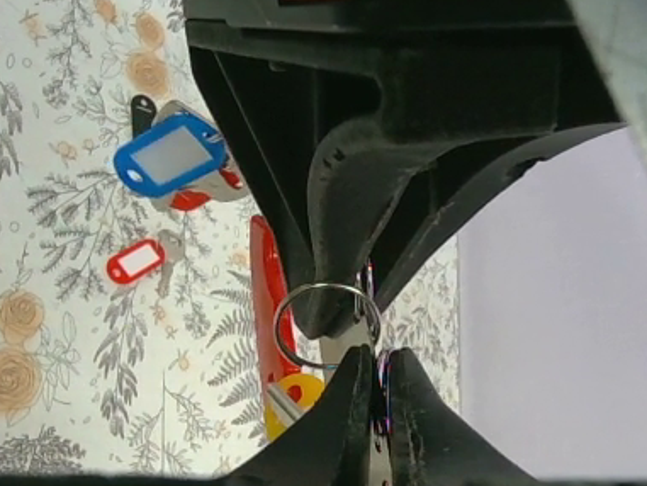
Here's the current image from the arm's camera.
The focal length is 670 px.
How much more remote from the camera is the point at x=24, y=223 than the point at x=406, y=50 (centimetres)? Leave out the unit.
37.2
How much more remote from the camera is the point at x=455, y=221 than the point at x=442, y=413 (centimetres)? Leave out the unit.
3.5
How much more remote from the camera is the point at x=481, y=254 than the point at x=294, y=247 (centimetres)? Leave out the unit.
71.0
